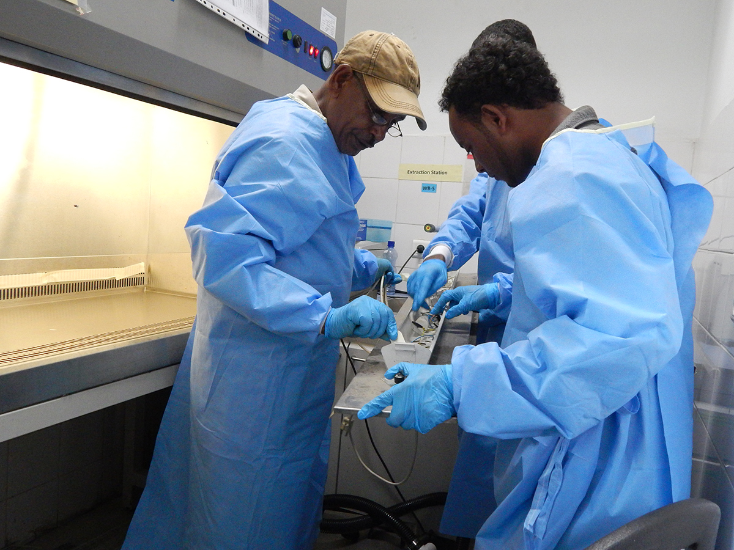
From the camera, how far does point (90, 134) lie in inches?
63.3

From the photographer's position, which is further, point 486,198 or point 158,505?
point 486,198

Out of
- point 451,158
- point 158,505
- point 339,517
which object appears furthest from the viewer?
point 451,158

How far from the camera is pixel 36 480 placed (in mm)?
1710

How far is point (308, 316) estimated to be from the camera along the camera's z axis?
3.39 feet

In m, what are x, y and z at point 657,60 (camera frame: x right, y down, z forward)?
(1.44, -1.06, 2.37)

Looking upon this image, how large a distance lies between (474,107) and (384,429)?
151 centimetres

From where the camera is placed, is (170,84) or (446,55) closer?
(170,84)

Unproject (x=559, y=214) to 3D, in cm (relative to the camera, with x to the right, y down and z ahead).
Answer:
(28, -9, 69)

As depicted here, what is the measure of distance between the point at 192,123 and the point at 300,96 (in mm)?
726

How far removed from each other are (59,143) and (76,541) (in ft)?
4.71

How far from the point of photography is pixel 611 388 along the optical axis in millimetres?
664

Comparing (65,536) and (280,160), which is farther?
(65,536)

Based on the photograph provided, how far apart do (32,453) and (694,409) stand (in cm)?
206

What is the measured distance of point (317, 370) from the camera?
4.15 ft

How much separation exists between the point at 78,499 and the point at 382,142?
2.26 meters

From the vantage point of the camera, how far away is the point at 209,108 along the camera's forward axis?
1.39 meters

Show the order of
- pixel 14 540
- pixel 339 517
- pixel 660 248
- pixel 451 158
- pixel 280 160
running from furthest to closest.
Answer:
pixel 451 158, pixel 339 517, pixel 14 540, pixel 280 160, pixel 660 248

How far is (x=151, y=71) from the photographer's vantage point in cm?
112

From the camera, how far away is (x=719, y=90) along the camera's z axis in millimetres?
1584

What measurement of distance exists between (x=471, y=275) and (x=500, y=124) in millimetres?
1620

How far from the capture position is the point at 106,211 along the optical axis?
5.61 feet

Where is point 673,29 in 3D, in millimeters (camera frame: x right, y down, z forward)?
(1497, -1198, 2344)
